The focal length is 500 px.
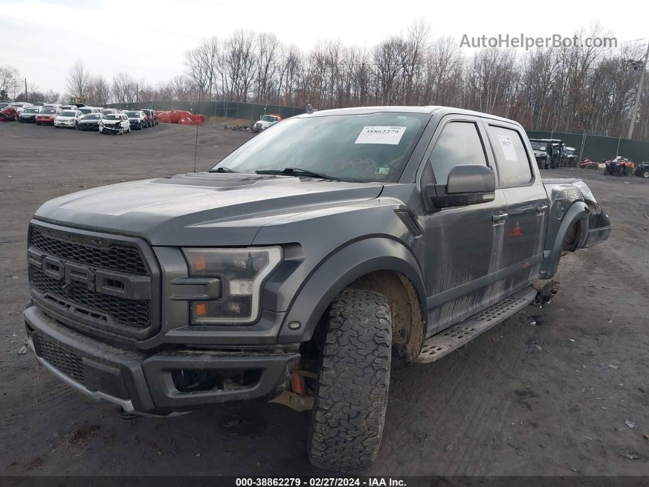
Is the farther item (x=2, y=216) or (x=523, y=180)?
(x=2, y=216)

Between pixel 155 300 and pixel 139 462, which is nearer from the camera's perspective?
pixel 155 300

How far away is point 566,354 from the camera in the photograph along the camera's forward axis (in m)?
4.19

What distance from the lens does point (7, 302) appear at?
4605 millimetres

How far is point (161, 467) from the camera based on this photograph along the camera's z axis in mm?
2516

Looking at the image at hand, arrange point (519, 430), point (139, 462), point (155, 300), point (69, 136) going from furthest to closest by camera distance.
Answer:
point (69, 136), point (519, 430), point (139, 462), point (155, 300)

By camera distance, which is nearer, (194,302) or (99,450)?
(194,302)

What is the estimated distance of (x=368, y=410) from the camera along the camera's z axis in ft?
7.48

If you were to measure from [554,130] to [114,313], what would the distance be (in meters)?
61.6

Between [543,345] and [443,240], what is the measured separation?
6.52 ft

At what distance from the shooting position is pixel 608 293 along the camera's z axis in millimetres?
6027

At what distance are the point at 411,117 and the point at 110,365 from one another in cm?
241

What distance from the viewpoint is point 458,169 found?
2.93 metres

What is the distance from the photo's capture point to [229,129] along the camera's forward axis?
49.0 metres

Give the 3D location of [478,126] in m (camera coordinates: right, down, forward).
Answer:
(1.18, -0.89, 3.85)

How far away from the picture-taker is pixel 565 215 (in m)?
4.98

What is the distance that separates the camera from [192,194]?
8.43 ft

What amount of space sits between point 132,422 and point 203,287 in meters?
1.37

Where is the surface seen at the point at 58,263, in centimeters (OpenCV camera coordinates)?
(-124, 9, 235)

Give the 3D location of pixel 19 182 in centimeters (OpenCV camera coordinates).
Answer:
(-734, -147, 1213)

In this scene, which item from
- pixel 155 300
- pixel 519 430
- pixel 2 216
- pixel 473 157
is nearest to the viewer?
pixel 155 300

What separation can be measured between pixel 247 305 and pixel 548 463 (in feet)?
6.22

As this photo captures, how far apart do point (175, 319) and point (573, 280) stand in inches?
234
